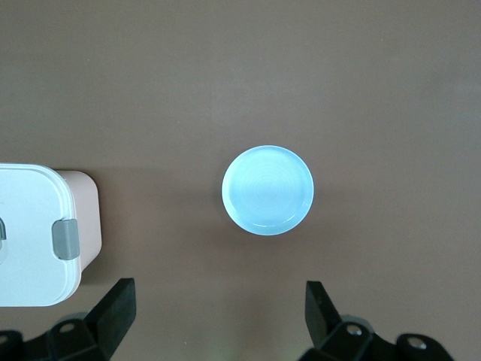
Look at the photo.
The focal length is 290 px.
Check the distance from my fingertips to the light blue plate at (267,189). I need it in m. 0.443 m.
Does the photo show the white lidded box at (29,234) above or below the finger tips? Above.
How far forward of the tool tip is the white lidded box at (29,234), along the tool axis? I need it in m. 0.297 m.
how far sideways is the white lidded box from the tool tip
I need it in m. Left by 0.328 m.
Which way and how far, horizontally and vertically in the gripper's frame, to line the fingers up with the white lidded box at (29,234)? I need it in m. Left by 0.328 m, then down by 0.059 m.
